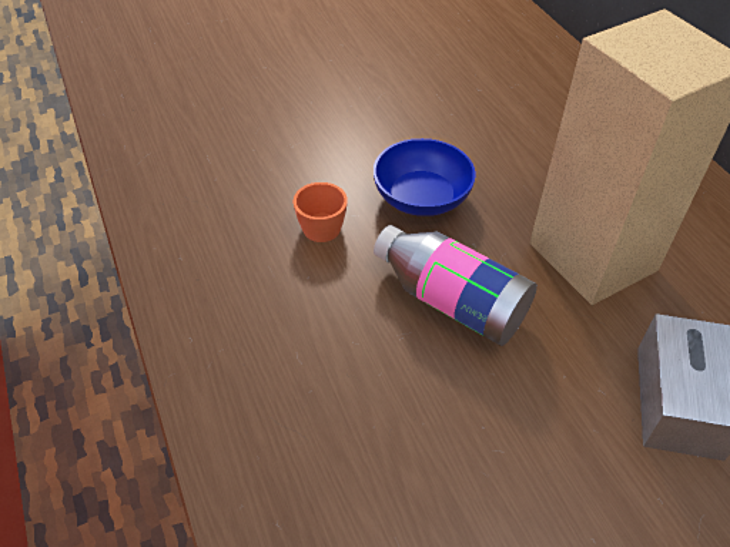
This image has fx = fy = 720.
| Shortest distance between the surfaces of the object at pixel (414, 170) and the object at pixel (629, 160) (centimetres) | 6.6 cm |
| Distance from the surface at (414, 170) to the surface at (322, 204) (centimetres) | 10.4 cm |
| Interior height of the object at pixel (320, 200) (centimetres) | 3.2 cm |
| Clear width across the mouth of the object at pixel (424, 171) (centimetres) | 9.1 cm |
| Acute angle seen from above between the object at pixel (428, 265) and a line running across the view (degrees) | 37 deg |
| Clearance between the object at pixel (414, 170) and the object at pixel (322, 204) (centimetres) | 3.3 cm |
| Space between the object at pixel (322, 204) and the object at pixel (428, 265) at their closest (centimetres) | 4.7 cm |
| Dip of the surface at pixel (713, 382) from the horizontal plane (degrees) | 0 deg |
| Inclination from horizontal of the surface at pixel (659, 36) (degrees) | 0 deg |
